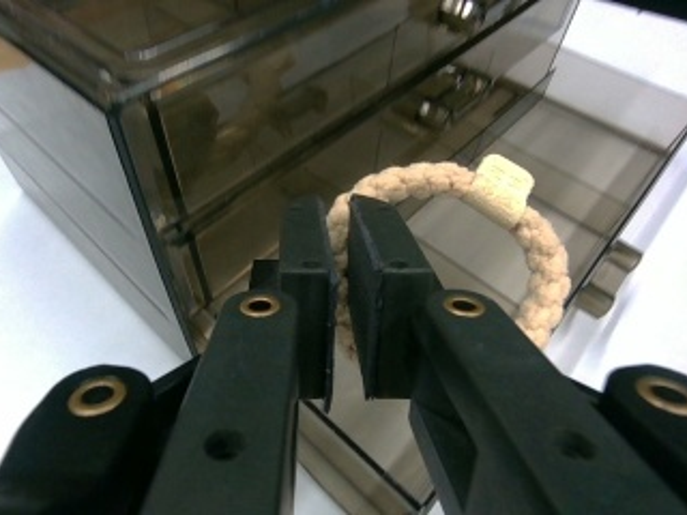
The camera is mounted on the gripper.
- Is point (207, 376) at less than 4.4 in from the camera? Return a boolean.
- True
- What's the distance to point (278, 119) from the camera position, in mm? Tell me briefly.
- In this image, the depth of point (278, 119) is roughly 104 mm.
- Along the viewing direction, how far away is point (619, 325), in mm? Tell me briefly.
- Point (619, 325) sits 178 mm from the camera.
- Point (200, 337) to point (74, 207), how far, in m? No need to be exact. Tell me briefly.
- The 3D distance between point (200, 337) and point (74, 207) comes to 0.05 m.
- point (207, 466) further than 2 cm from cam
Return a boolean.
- True
